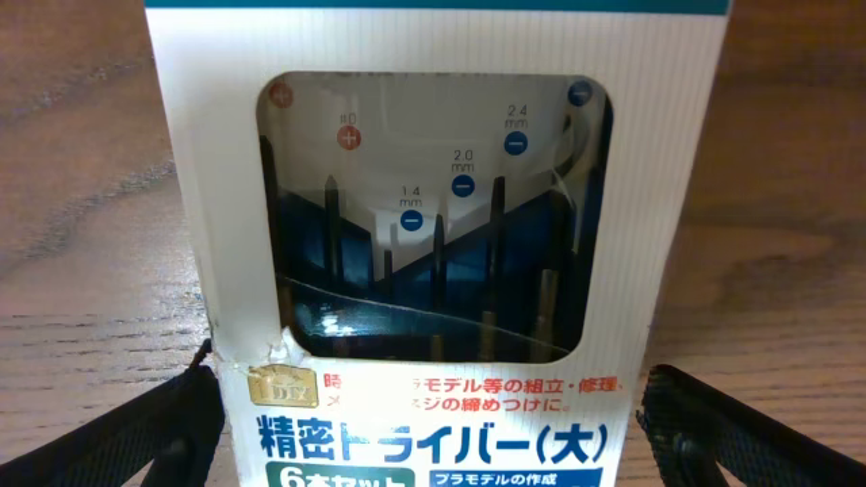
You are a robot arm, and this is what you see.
Query: What's the distance from my viewpoint to the screwdriver box seen at [435, 148]? Report lengths in cm. Round it.
Result: 8 centimetres
Query: Determine whether the gripper is lined up with the screwdriver box seen at [435, 148] to a tolerance of 2 centimetres. (Y/N)
Result: N
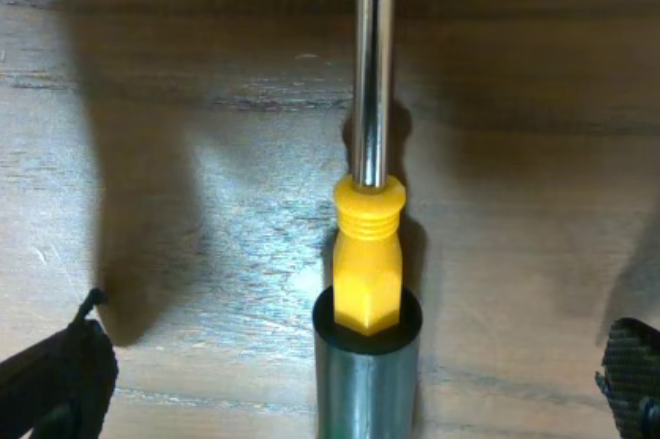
Query: What's the distance from my viewpoint to the screwdriver seen at [367, 311]? Report lengths in cm. Round it.
Result: 8 centimetres
